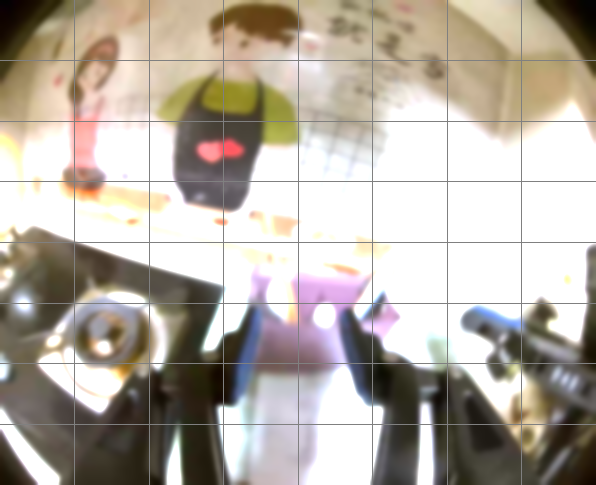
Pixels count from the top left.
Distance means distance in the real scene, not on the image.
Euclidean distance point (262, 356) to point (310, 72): 42 cm
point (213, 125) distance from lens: 33 cm
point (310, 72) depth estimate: 29 cm
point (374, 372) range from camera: 7 cm
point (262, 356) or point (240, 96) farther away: point (240, 96)
